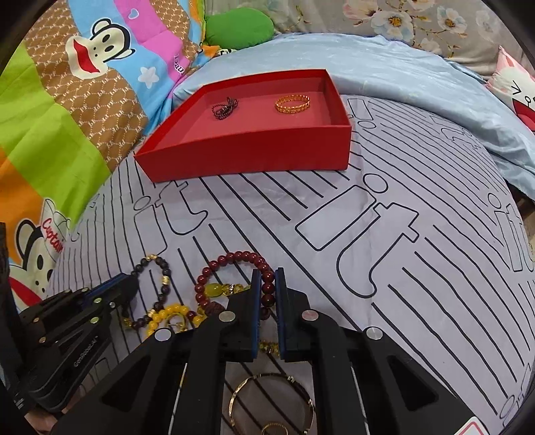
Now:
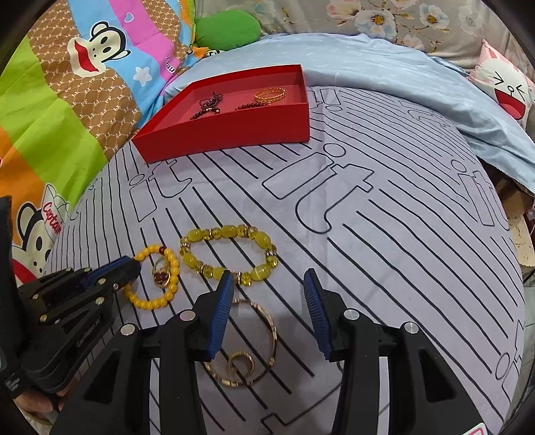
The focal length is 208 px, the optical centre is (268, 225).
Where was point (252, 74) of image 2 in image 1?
[271, 77]
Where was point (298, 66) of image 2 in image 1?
[324, 71]
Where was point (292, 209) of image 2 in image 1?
[333, 265]
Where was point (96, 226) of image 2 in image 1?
[98, 255]
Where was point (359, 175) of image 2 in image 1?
[404, 219]
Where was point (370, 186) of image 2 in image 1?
[416, 234]
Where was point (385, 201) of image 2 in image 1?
[431, 254]
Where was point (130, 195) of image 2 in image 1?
[135, 223]
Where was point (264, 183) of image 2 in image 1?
[298, 227]
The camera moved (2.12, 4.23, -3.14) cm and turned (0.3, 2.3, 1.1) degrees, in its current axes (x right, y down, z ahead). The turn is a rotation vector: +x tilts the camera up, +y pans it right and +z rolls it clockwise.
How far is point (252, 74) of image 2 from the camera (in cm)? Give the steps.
In image 1: (271, 77)
Lens distortion: too large to triangulate
Depth by eye ≈ 34.5 cm
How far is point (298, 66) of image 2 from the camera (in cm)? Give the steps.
In image 1: (324, 71)
Lens distortion: too large to triangulate
Depth by eye ≈ 32.1 cm
